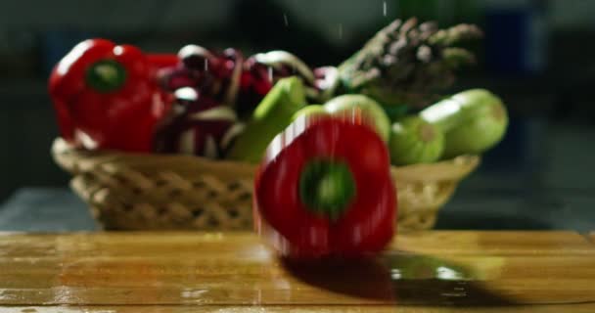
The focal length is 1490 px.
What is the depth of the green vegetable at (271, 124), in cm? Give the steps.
Endpoints: (300, 80), (235, 159)
Real size ≈ 7.1 cm
Size in pixels = sqrt((300 - 235)^2 + (159 - 80)^2) = 102 px
Distance from the camera = focal length * real size / size in pixels = 1490 * 7.1 / 102 = 103.7 cm
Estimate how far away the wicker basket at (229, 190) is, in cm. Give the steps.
Endpoints: (51, 155), (468, 174)
Real size ≈ 27.9 cm
Size in pixels = sqrt((468 - 51)^2 + (174 - 155)^2) = 417 px
Distance from the camera = focal length * real size / size in pixels = 1490 * 27.9 / 417 = 99.7 cm
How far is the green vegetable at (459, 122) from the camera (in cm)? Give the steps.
Endpoints: (441, 154), (508, 120)
Real size ≈ 5.5 cm
Size in pixels = sqrt((508 - 441)^2 + (154 - 120)^2) = 75 px
Distance from the camera = focal length * real size / size in pixels = 1490 * 5.5 / 75 = 109.3 cm
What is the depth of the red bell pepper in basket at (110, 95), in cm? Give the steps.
Endpoints: (49, 94), (171, 95)
Real size ≈ 8.8 cm
Size in pixels = sqrt((171 - 49)^2 + (95 - 94)^2) = 122 px
Distance from the camera = focal length * real size / size in pixels = 1490 * 8.8 / 122 = 107.5 cm
